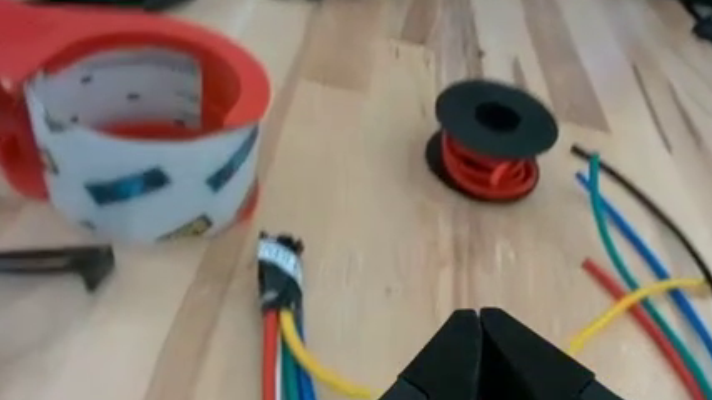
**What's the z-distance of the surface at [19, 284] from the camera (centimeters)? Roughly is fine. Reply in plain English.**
Its depth is about 21 cm.

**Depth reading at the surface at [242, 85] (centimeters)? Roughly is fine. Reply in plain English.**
Depth: 23 cm.

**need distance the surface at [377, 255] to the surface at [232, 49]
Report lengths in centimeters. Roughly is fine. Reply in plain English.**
Around 11 cm.

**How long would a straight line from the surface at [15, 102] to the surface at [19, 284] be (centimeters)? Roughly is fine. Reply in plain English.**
8 cm

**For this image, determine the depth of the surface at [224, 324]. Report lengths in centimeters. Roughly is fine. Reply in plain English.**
Approximately 21 cm.

